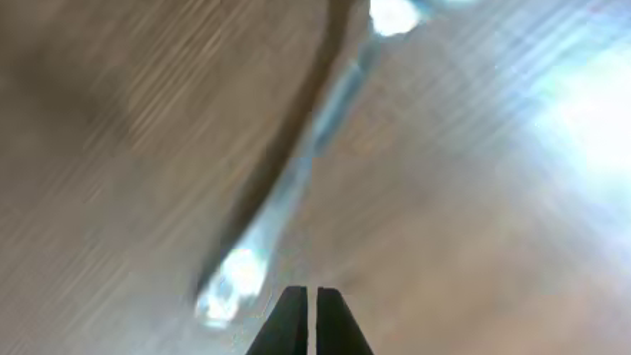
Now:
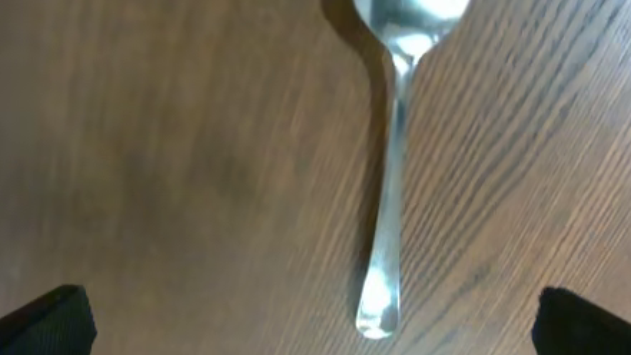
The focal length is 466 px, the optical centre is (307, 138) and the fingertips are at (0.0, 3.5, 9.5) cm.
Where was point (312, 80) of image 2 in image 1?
out of view
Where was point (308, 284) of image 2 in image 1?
[154, 245]
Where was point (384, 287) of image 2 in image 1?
[249, 270]
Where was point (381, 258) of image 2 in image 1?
[257, 239]
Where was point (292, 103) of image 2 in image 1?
[219, 16]
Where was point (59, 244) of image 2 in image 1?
out of view
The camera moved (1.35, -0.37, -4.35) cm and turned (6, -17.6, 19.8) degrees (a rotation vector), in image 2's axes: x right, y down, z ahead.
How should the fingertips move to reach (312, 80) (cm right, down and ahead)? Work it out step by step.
Match in image 1: out of view, so can't triangulate
Depth ~ 17.7 cm
Right of the camera = (x - centre x) * depth / focal length = (312 - 307) * 17.7 / 466 = 0.2 cm
Down from the camera = (y - centre y) * depth / focal length = (80 - 138) * 17.7 / 466 = -2.2 cm
From the fingertips = (right, down, depth) - fingertips = (0.2, -2.2, 17.7) - (0.0, 3.5, 9.5) = (0.2, -5.7, 8.2) cm
If I closed now, would that point be between the fingertips? no
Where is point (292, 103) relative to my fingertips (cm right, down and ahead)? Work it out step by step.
Match in image 1: (219, 16)
Lens distortion: small
With the camera's turn undone = (219, 16) rotated by (-6, 17.6, -19.8) degrees = (335, 80)
Parallax in x = 335 - 292 = 43 px
Pixels from centre = 335 - 307 = 28 px
Depth = (focal length * move right - pixels from centre * move ahead) / parallax = (466 * 1.35 - 28 * (-4.35)) / 43 = (629.1 - (-121.8)) / 43 = 750.9 / 43 = 17.5 cm
Right of the camera = (x - centre x) * depth / focal length = (292 - 307) * 17.5 / 466 = -0.6 cm
Down from the camera = (y - centre y) * depth / focal length = (103 - 138) * 17.5 / 466 = -1.3 cm
From the fingertips = (right, down, depth) - fingertips = (-0.6, -1.3, 17.5) - (0.0, 3.5, 9.5) = (-0.6, -4.8, 8.0) cm
If I closed now, would that point be between the fingertips? no
